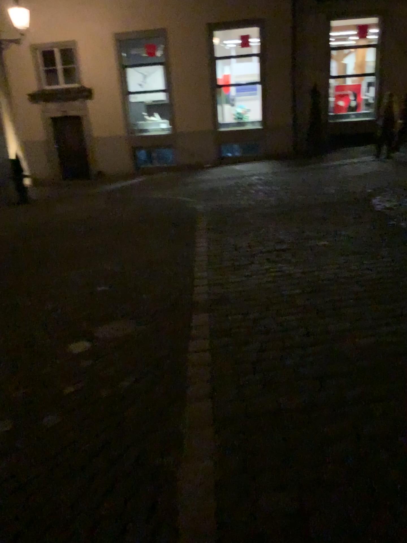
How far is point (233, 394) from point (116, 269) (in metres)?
2.74

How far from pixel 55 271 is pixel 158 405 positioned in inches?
116

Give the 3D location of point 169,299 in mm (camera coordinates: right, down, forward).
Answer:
(-285, 289, 3912)

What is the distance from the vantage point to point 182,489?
6.03 ft

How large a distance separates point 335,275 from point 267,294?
674 millimetres

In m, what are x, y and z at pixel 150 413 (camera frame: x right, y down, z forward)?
(-0.27, 0.77, 2.35)

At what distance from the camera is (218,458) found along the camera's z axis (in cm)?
198

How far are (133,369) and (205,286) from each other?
145 centimetres

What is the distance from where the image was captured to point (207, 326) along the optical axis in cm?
329

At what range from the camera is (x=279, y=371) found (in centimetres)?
260

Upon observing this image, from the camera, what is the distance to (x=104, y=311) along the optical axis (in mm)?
3754

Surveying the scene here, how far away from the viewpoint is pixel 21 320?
368 centimetres

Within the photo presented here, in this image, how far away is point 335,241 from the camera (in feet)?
16.0

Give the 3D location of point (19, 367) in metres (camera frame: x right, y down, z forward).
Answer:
(-1.18, 0.65, 2.90)

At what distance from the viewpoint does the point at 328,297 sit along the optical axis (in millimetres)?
3529

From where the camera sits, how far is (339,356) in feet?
8.74
